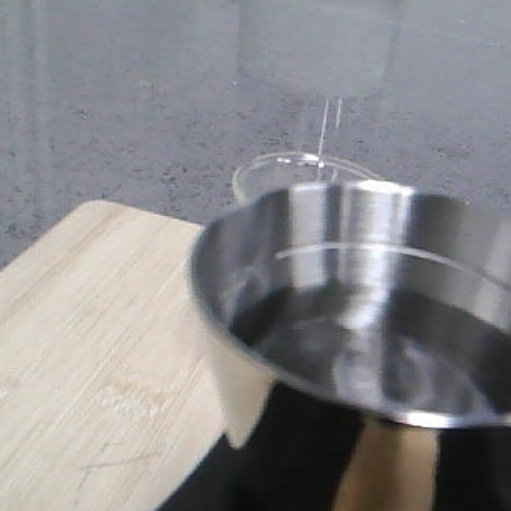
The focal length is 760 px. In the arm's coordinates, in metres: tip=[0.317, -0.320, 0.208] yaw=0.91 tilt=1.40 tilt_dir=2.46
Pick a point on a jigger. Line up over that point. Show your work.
Jigger: pixel (390, 323)
Where the gripper would land: (363, 467)
Offset right in the picture ≈ 0.001 m
Offset up in the picture ≈ 0.002 m
Picture right, in the arm's axes = (cos(yaw), sin(yaw)) = (cos(0.91), sin(0.91)) = (0.614, 0.790)
Picture up, in the arm's axes = (-sin(yaw), cos(yaw)) = (-0.790, 0.614)
Move = offset right · picture right + offset up · picture up = 0.001 · (0.614, 0.790) + 0.002 · (-0.790, 0.614) = (-0.001, 0.002) m
Goal = tip + move = (0.317, -0.320) + (-0.001, 0.002) = (0.316, -0.318) m
Length of the move = √((-0.001)² + 0.002²) = 0.002 m
Lined up already (within 0.02 m)? 0.002 < 0.02, so yes
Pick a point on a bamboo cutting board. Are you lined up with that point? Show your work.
Bamboo cutting board: pixel (48, 413)
Where the gripper would land: (363, 467)
Offset right in the picture ≈ -0.077 m
Offset up in the picture ≈ 0.078 m
Picture right, in the arm's axes = (cos(yaw), sin(yaw)) = (cos(0.91), sin(0.91)) = (0.614, 0.790)
Picture up, in the arm's axes = (-sin(yaw), cos(yaw)) = (-0.790, 0.614)
Move = offset right · picture right + offset up · picture up = -0.077 · (0.614, 0.790) + 0.078 · (-0.790, 0.614) = (-0.109, -0.013) m
Goal = tip + move = (0.317, -0.320) + (-0.109, -0.013) = (0.208, -0.333) m
Length of the move = √((-0.109)² + (-0.013)²) = 0.110 m
Lined up (within 0.02 m)? 0.110 ≥ 0.02, so no
